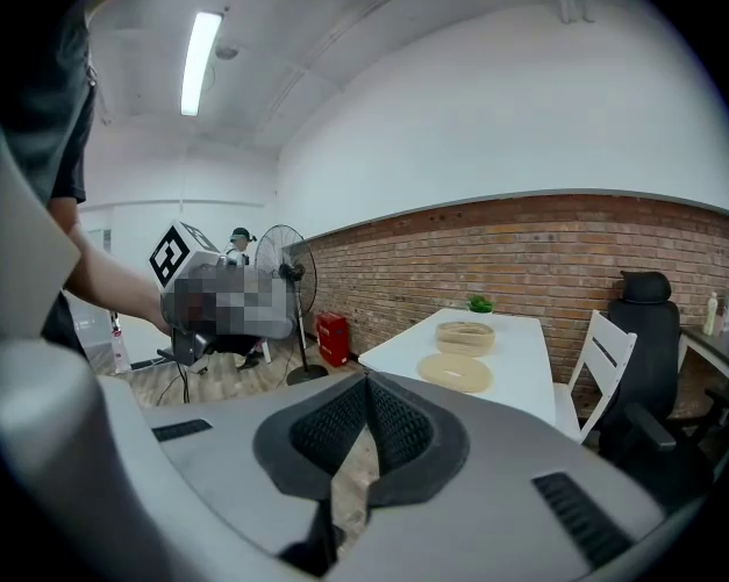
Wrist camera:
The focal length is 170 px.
**Question:** For this image, is the box near (464,337) less than 0.4 m away from the camera? Return JSON.
**Answer:** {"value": false}

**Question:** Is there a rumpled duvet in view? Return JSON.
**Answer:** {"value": false}

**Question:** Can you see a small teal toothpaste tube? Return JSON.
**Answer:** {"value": false}

